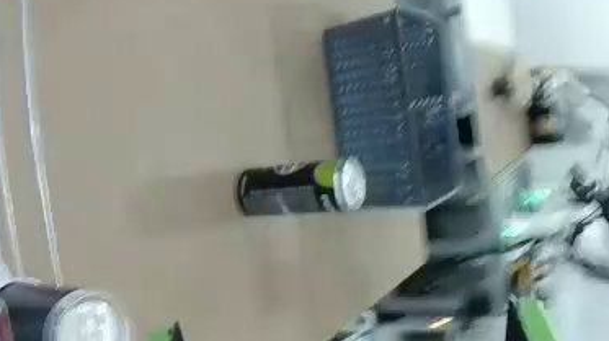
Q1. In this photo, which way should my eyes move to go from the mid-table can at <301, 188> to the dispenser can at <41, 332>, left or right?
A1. Left

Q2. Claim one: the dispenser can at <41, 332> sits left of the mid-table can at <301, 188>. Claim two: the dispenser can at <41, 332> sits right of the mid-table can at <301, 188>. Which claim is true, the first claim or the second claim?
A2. The first claim

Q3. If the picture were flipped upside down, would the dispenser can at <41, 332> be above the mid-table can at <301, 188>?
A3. Yes

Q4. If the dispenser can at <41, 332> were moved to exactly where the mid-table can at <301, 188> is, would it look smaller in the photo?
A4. Yes

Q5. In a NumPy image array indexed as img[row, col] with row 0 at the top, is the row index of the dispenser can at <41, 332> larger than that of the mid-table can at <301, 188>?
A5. Yes

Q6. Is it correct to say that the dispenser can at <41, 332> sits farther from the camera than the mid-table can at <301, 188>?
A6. No

